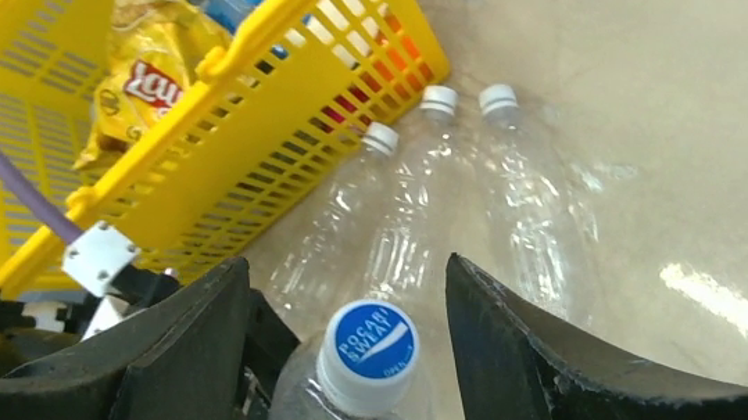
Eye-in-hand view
Was the camera aimed too far right to have the bottle cap at (497, 97) centred? Answer in JSON. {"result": "no"}
Would the left arm have the shorter reach to the bottle cap at (497, 97), if arms stood at the photo's left and right edges? Answer in JSON. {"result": "no"}
Measuring distance in pixels from the image's bottom edge, which of the white cap at (368, 358) or the bottle cap at (497, 97) is farther? Answer in JSON. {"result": "the bottle cap"}
